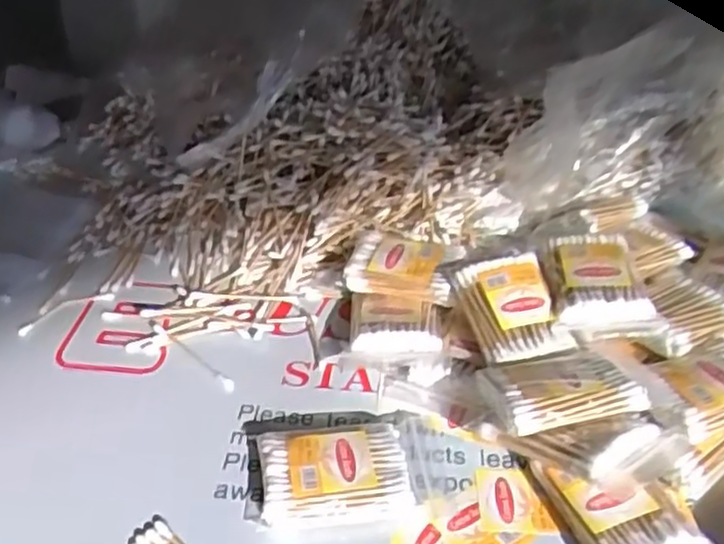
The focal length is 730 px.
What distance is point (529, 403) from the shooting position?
381mm

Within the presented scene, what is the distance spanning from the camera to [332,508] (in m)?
0.368

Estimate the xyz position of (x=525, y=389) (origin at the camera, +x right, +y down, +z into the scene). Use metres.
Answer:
(0.087, 0.063, 0.393)

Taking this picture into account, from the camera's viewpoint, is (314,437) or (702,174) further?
(702,174)

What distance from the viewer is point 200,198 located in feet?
1.891

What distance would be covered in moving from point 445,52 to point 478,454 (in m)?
0.469

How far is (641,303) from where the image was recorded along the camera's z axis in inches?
17.27

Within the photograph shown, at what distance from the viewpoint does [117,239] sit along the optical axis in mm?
568

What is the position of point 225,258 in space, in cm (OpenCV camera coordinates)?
(-10.2, -1.0, 54.9)

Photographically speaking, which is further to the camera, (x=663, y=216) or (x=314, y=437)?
(x=663, y=216)

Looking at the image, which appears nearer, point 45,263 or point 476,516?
point 476,516

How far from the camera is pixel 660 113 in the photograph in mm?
566

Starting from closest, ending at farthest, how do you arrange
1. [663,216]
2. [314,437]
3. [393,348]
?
[314,437] → [393,348] → [663,216]

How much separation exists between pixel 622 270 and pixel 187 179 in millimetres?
338

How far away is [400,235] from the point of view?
0.515 meters

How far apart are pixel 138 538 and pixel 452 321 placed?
0.762 feet

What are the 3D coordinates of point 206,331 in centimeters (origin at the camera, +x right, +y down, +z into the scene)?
(-10.3, 4.0, 48.8)

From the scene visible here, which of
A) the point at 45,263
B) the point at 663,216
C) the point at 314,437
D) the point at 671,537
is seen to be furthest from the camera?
the point at 663,216

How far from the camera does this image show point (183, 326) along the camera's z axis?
0.488 m

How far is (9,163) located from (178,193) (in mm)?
187

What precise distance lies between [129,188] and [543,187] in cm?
33.7

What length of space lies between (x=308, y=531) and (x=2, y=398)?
22.5 centimetres

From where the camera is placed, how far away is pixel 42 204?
60.8 centimetres
